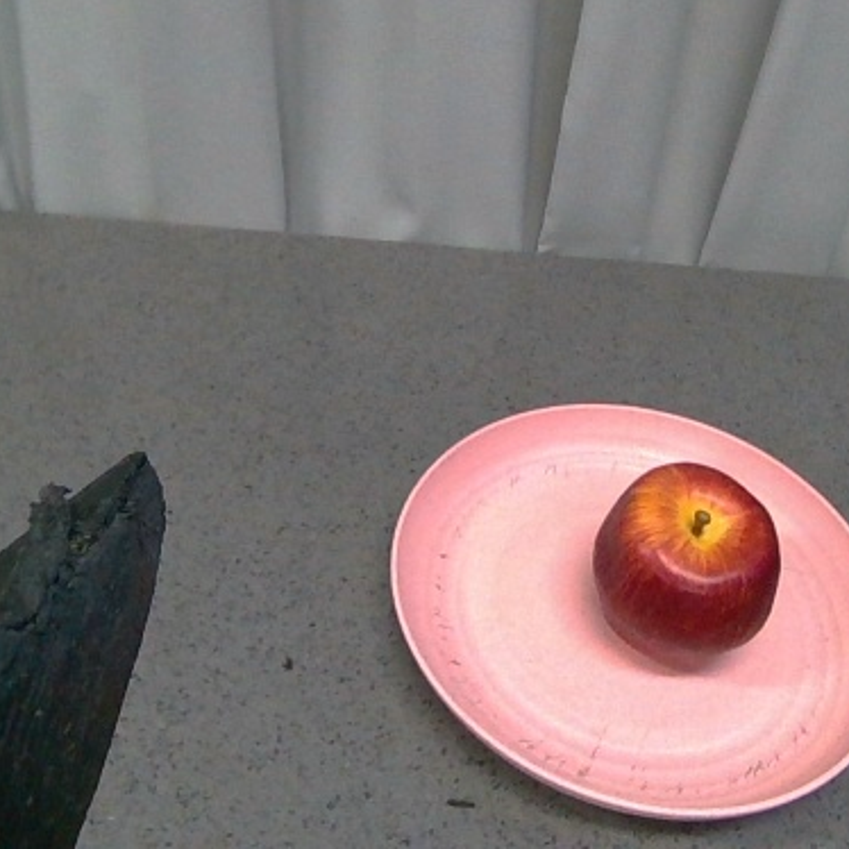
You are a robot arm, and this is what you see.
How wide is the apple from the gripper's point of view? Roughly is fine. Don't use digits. eight centimetres
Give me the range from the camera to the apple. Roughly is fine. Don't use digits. thirty-seven centimetres
